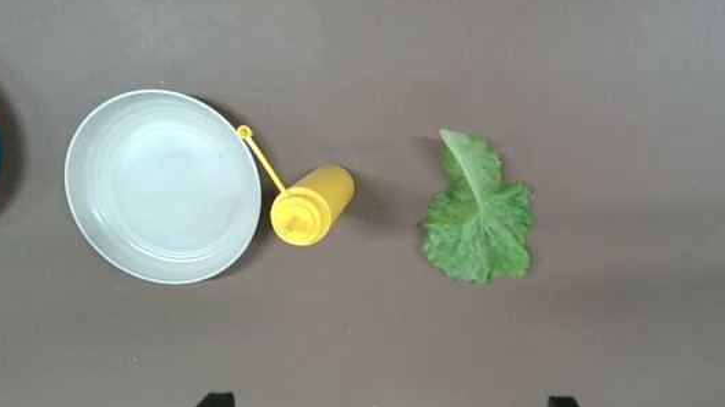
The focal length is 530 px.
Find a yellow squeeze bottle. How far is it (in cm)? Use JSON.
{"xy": [311, 206], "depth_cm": 40.8}
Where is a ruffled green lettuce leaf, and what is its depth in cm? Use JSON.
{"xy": [479, 220], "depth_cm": 53.8}
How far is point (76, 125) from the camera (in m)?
0.54
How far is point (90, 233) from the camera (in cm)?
54.2
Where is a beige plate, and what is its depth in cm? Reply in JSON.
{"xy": [161, 186], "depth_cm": 55.0}
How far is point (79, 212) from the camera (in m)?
0.54
